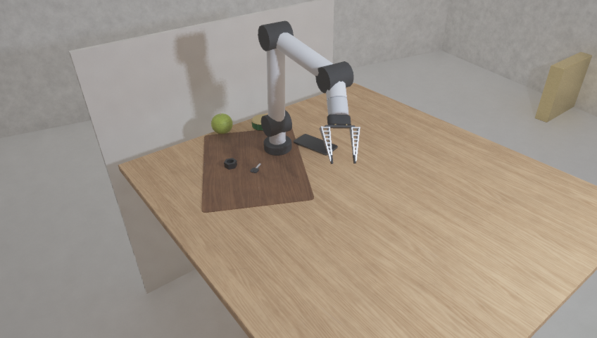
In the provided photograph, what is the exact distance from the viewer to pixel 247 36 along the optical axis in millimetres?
1826

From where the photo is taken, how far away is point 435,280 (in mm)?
1059

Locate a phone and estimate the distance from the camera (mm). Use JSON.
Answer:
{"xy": [313, 144], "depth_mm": 1598}

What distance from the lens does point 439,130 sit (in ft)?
5.518

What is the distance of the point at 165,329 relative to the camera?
6.324ft

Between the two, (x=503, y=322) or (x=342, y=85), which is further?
(x=342, y=85)

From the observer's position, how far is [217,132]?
1662mm

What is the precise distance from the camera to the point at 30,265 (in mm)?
2269

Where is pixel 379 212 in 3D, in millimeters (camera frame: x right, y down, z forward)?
(239, 127, 1280)

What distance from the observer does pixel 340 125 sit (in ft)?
4.082

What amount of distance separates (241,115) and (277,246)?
0.949m

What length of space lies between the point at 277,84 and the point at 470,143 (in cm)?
74.5

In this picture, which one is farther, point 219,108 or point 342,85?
point 219,108

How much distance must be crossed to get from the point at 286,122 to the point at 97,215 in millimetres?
1650

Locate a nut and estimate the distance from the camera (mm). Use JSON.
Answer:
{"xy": [230, 163], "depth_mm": 1476}

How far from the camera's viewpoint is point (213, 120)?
165.3cm

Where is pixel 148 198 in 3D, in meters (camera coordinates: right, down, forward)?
(-0.467, 0.093, 1.361)

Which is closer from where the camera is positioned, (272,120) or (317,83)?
(317,83)

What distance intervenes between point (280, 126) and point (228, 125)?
0.845 ft
